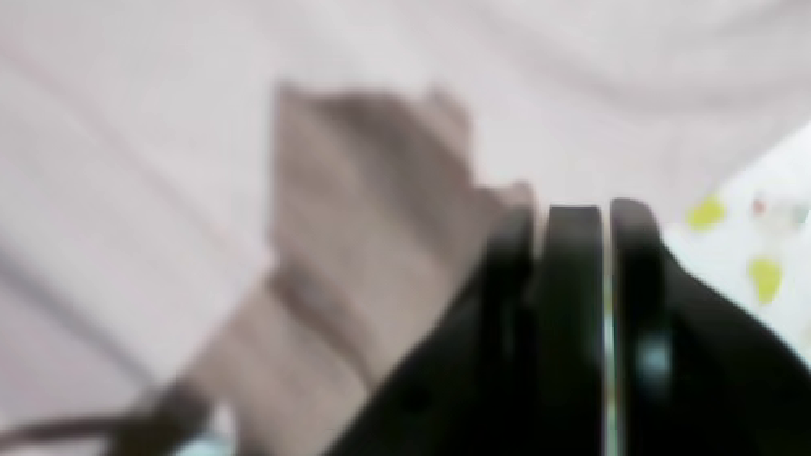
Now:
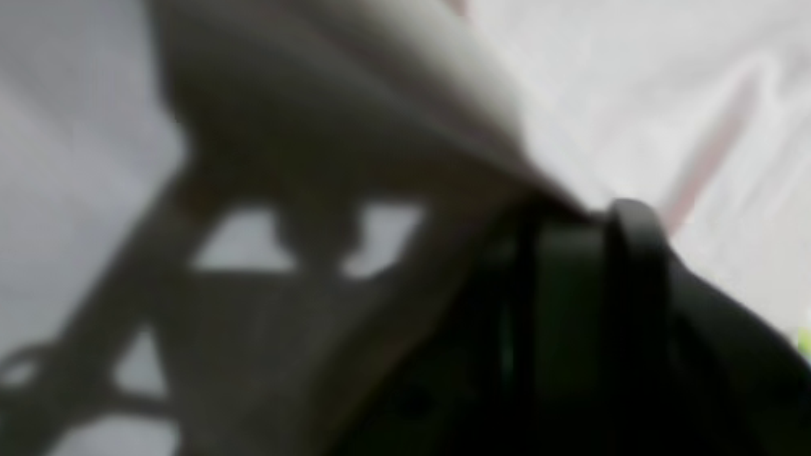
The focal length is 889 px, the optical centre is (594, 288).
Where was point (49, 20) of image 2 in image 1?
out of view
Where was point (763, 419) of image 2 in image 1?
on the gripper
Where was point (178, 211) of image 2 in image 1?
out of view
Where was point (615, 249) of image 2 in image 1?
on the gripper
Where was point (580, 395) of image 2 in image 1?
on the gripper
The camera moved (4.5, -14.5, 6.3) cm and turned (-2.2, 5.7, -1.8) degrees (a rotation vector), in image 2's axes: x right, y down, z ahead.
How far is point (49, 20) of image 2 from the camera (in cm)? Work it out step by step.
Match in image 1: out of view, so can't triangulate
Depth by eye ≈ 11.7 cm
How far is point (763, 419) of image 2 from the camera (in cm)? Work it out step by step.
Match in image 1: it moves with the camera, so can't triangulate
Depth by eye ≈ 7.8 cm
